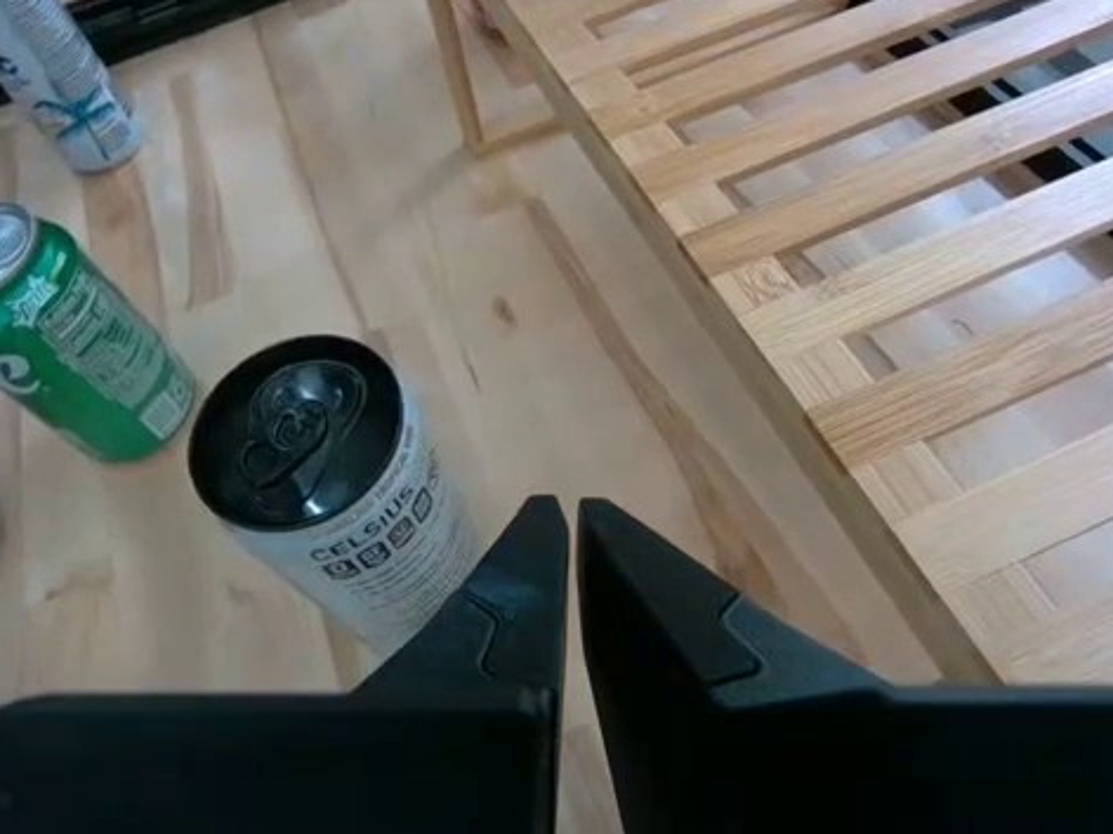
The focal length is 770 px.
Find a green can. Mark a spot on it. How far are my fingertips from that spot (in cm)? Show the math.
Where the fingertips would meet: pixel (586, 535), depth ≈ 10.9 cm
Green can: pixel (43, 331), depth ≈ 29.9 cm
Ahead = object depth - fingertip depth = 29.9 - 10.9 = 19.0 cm
Right of the fingertips ≈ -19.5 cm
Down from the fingertips ≈ -4.8 cm
Straight-line distance = sqrt(ahead^2 + right^2 + down^2) = sqrt(19.0^2 + (-19.5)^2 + (-4.8)^2) = 27.6 cm
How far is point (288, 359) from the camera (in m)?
0.200
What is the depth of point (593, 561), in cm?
9.0
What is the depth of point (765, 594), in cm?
30.1
